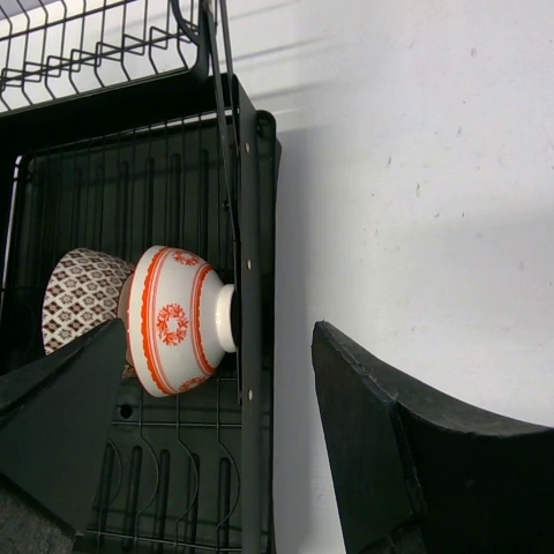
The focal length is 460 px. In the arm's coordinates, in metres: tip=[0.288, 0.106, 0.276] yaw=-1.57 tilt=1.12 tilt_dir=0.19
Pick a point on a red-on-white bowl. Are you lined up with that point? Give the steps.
Red-on-white bowl: at (178, 316)
Where the gripper would land, going straight down: (341, 356)
Gap right in the picture ≈ -0.082 m
Gap up in the picture ≈ 0.022 m
Picture right, in the arm's axes = (cos(yaw), sin(yaw)) = (cos(-1.57), sin(-1.57)) = (0.001, -1.000)
Picture up, in the arm's axes = (-sin(yaw), cos(yaw)) = (1.000, 0.001)
Move = gap right × picture right + gap up × picture up = -0.082 × (0.001, -1.000) + 0.022 × (1.000, 0.001) = (0.022, 0.082) m
Target = tip + move = (0.288, 0.106) + (0.022, 0.082) = (0.310, 0.188) m
Distance to move = √(0.022² + 0.082²) = 0.085 m
Lined up (within 0.02 m)? 0.085 ≥ 0.02, so no
